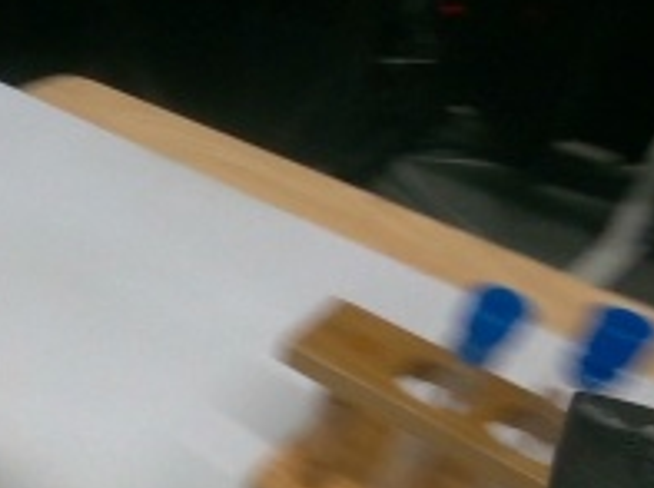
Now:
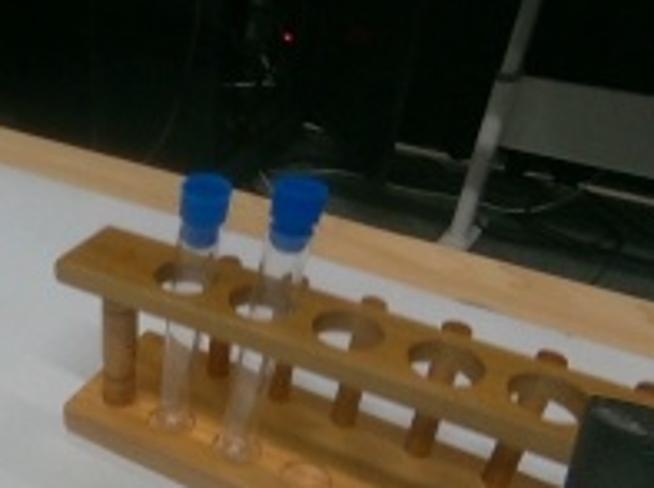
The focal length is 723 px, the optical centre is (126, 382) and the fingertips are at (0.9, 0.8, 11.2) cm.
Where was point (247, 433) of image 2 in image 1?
out of view
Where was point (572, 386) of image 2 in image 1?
out of view
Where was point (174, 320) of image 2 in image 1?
[412, 429]
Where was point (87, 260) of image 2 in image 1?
[319, 345]
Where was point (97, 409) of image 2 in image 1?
out of view
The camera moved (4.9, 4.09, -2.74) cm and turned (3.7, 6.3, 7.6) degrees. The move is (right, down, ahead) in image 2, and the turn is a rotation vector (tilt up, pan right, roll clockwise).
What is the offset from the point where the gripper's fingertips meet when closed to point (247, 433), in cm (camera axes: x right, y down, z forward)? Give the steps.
In image 1: out of view, so can't triangulate
Depth by eye ≈ 27.5 cm
Right of the camera = (x - centre x) * depth / focal length = (247 - 126) * 27.5 / 723 = 4.6 cm
Down from the camera = (y - centre y) * depth / focal length = (433 - 382) * 27.5 / 723 = 1.9 cm
Offset = (right, down, depth) - fingertips = (4.6, 1.9, 27.5) - (0.9, 0.8, 11.2) = (3.7, 1.1, 16.3) cm
Between the fingers? no
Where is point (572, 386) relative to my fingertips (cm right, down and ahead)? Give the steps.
In image 1: out of view, so can't triangulate
Depth by eye ≈ 20.8 cm
Right of the camera = (x - centre x) * depth / focal length = (572 - 126) * 20.8 / 723 = 12.8 cm
Down from the camera = (y - centre y) * depth / focal length = (386 - 382) * 20.8 / 723 = 0.1 cm
Offset = (right, down, depth) - fingertips = (12.8, 0.1, 20.8) - (0.9, 0.8, 11.2) = (11.9, -0.7, 9.6) cm
Between the fingers? no
